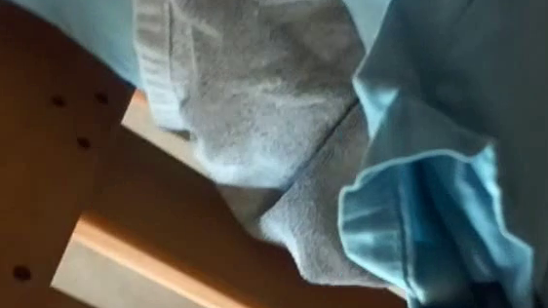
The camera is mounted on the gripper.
The spot at 31,129 appears at a camera distance of 0.623 metres.
As the crow flies, the towel at 256,38 to the spot at 147,211 is 0.236 metres.
Out of the towel at 256,38 and the spot at 147,211, closest to the camera is the towel at 256,38.
The camera is separated from the spot at 525,297 by 0.142 metres.
As the crow flies, the spot at 525,297 to the spot at 31,129 is 0.542 metres.
Measured from the camera, the closer of the spot at 276,18 and the spot at 152,251 is the spot at 276,18.
